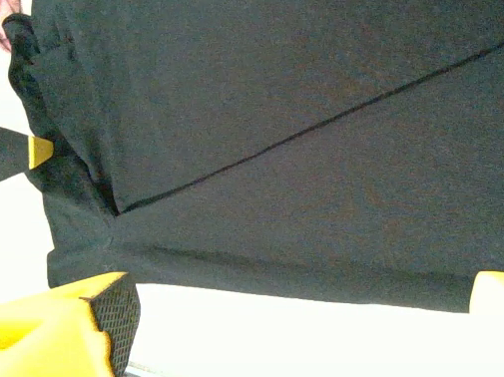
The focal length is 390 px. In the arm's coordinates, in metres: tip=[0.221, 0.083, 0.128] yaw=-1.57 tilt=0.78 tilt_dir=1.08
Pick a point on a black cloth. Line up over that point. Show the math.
Black cloth: pixel (352, 102)
Where the gripper would land: (470, 197)
Gap right in the picture: about -0.064 m
Gap up in the picture: about 0.044 m
Picture right, in the arm's axes = (cos(yaw), sin(yaw)) = (cos(-1.57), sin(-1.57)) = (0.001, -1.000)
Picture up, in the arm's axes = (-sin(yaw), cos(yaw)) = (1.000, 0.001)
Move = gap right * picture right + gap up * picture up = -0.064 * (0.001, -1.000) + 0.044 * (1.000, 0.001) = (0.044, 0.064) m
Goal = tip + move = (0.221, 0.083) + (0.044, 0.064) = (0.265, 0.147) m
Distance to move = sqrt(0.044^2 + 0.064^2) = 0.078 m
Already lined up (within 0.02 m)? 0.078 >= 0.02, so no
